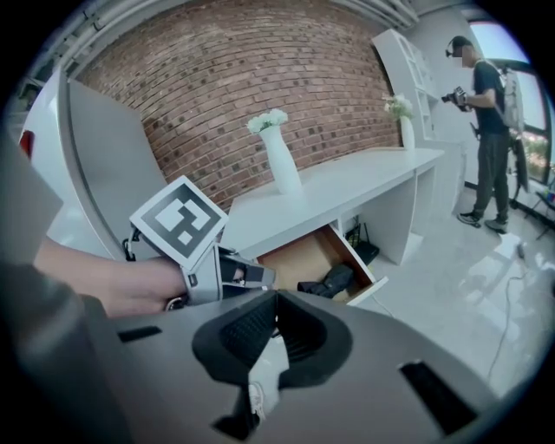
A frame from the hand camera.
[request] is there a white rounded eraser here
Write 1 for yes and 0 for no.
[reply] 0
[request] Please determine how far apart the spot at (306, 306) and the drawer at (300, 261) are.
[reply] 42.3 cm.
